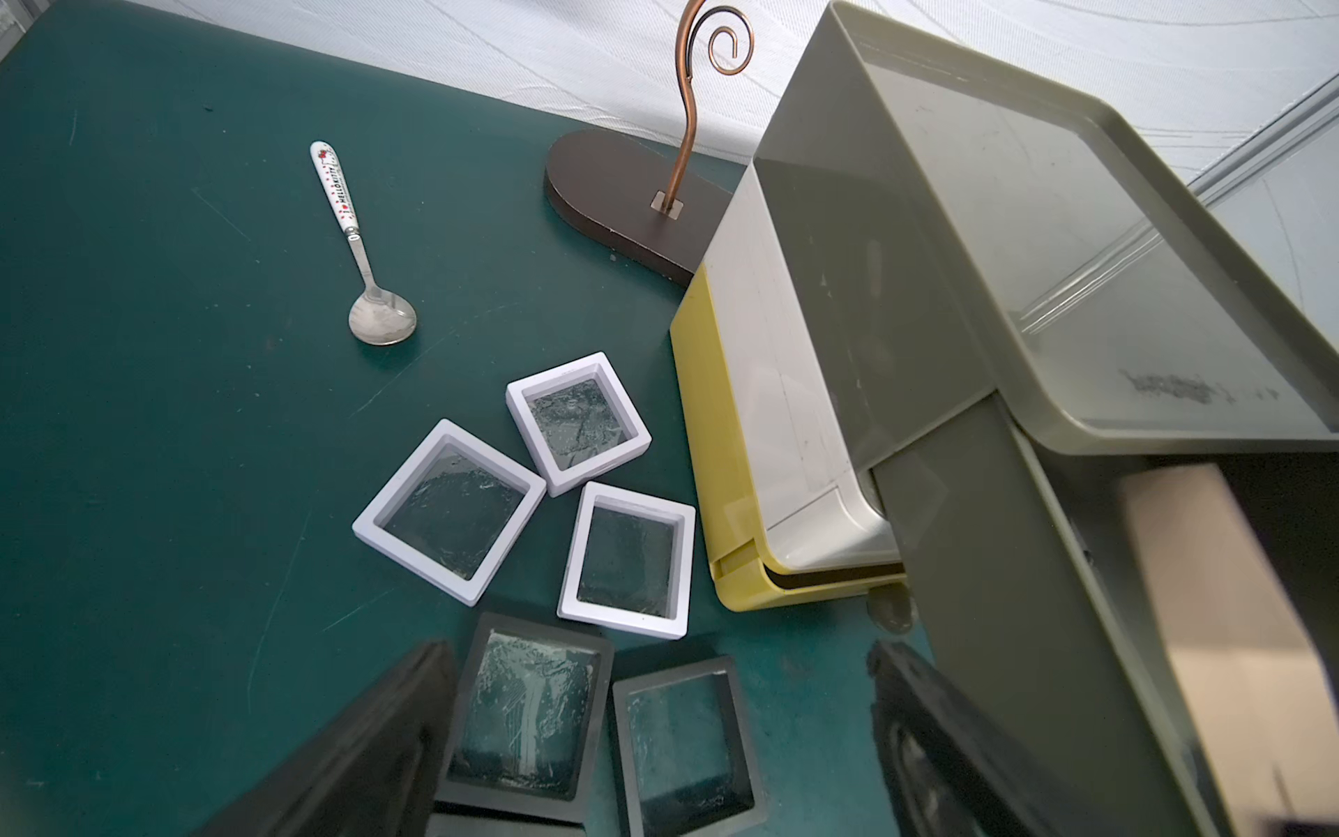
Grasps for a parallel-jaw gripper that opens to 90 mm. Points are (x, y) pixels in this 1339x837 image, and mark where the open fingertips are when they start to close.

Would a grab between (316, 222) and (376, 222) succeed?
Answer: Yes

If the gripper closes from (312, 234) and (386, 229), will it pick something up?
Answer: Yes

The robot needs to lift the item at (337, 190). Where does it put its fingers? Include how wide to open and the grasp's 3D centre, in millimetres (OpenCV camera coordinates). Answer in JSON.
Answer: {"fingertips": [[325, 243], [381, 238]], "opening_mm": 33, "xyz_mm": [-208, -105, 315]}

